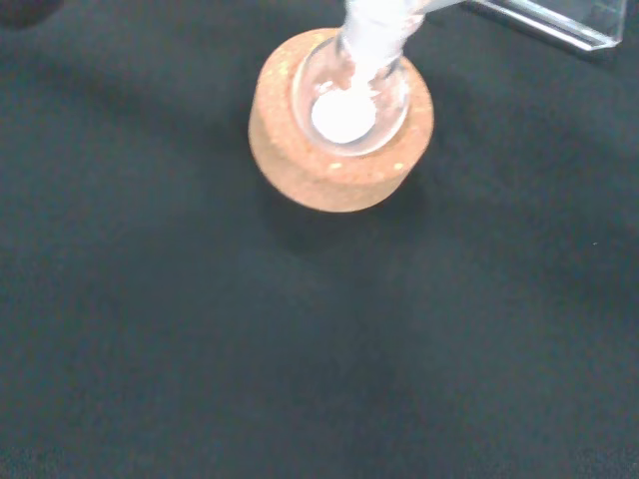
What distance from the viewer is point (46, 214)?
24.8 cm

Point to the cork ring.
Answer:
(337, 179)

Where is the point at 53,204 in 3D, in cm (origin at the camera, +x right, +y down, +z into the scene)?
(-10.9, -1.5, 25.0)

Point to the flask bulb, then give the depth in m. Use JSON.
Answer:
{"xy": [351, 94], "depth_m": 0.247}

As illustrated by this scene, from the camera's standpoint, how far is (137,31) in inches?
11.39

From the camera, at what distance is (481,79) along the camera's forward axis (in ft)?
1.076

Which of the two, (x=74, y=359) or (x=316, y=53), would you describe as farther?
(x=316, y=53)

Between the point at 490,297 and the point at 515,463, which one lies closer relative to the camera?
the point at 515,463

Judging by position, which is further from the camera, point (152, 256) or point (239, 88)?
point (239, 88)

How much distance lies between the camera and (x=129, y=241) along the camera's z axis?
0.251 metres

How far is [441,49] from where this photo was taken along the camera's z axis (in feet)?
1.080

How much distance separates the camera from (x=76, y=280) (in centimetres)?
24.0

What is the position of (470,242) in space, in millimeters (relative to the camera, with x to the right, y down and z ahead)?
(70, 1, 288)

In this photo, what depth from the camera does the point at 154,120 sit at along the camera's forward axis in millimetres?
274

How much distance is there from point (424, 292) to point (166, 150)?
13.1 centimetres

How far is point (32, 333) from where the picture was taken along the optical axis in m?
0.230

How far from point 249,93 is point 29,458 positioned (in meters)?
0.178

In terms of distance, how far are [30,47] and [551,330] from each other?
267mm

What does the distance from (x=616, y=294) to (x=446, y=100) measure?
12.7 cm
